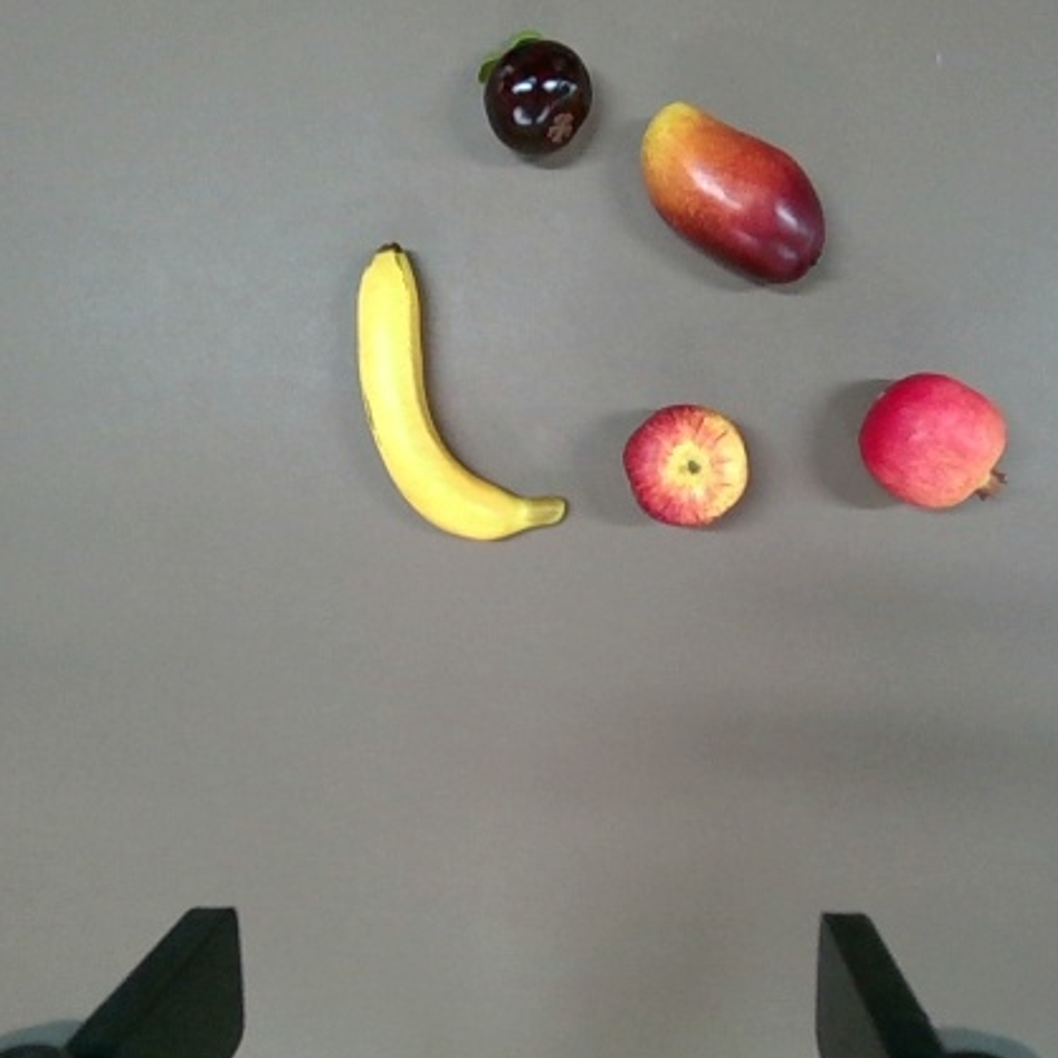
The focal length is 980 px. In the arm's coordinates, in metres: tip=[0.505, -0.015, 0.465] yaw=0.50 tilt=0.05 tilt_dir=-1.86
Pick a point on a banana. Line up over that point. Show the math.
Banana: at (472, 507)
Where the gripper would land: (602, 597)
Gap right in the image ≈ -0.077 m
Gap up in the image ≈ 0.060 m
Image right, in the arm's axes = (cos(yaw), sin(yaw)) = (cos(0.50), sin(0.50)) = (0.878, 0.479)
Image up, in the arm's axes = (-sin(yaw), cos(yaw)) = (-0.479, 0.878)
Move = gap right × image right + gap up × image up = -0.077 × (0.878, 0.479) + 0.060 × (-0.479, 0.878) = (-0.096, 0.016) m
New position = tip + move = (0.505, -0.015) + (-0.096, 0.016) = (0.409, 0.001) m
Length of the move = √((-0.096)² + 0.016²) = 0.097 m
Lined up to begin with (within 0.02 m)? 0.097 ≥ 0.02, so no
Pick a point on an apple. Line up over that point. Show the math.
Apple: at (687, 461)
Where the gripper would land: (602, 597)
Gap right in the image ≈ 0.051 m
Gap up in the image ≈ 0.085 m
Image right, in the arm's axes = (cos(yaw), sin(yaw)) = (cos(0.50), sin(0.50)) = (0.878, 0.479)
Image up, in the arm's axes = (-sin(yaw), cos(yaw)) = (-0.479, 0.878)
Move = gap right × image right + gap up × image up = 0.051 × (0.878, 0.479) + 0.085 × (-0.479, 0.878) = (0.004, 0.099) m
New position = tip + move = (0.505, -0.015) + (0.004, 0.099) = (0.509, 0.084) m
Length of the move = √(0.004² + 0.099²) = 0.099 m
Lined up to begin with (within 0.02 m)? 0.099 ≥ 0.02, so no
